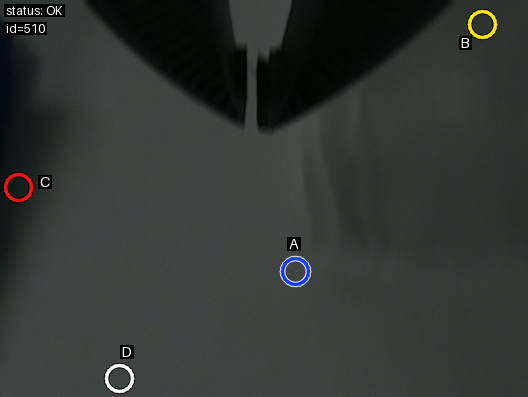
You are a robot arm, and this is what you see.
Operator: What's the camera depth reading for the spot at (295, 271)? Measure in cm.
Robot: 18.4 centimeters
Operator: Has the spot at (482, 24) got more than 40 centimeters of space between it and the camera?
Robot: no
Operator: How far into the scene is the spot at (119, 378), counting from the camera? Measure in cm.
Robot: 17.8 centimeters
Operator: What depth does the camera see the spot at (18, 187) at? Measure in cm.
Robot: 17.6 centimeters
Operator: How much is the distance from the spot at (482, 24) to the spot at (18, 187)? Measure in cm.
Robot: 18.4 centimeters
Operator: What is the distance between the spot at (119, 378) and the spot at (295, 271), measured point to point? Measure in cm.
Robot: 7.3 centimeters
